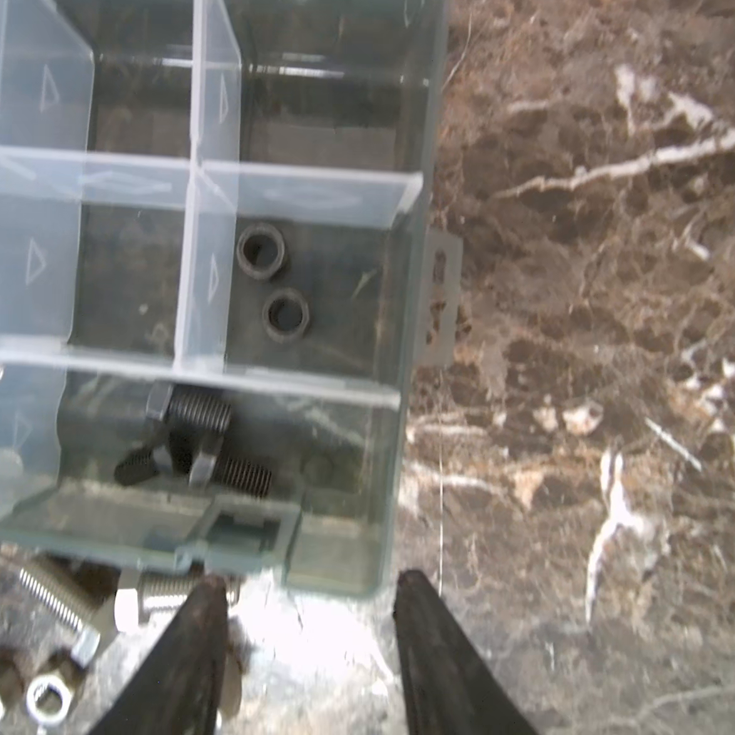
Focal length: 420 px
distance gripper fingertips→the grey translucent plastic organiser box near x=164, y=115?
Something like 19.2 cm.

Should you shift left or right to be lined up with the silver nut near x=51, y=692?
left

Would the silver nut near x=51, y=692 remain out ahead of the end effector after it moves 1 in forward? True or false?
true

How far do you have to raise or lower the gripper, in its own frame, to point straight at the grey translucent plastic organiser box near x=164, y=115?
It's 9.4 cm up.

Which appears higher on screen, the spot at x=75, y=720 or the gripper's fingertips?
In the camera image, the gripper's fingertips appear higher than the spot at x=75, y=720.

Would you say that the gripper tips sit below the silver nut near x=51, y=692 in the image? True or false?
False.

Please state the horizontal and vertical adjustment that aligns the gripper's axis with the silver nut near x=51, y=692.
The gripper should go 12.3 cm left and 13.3 cm down.

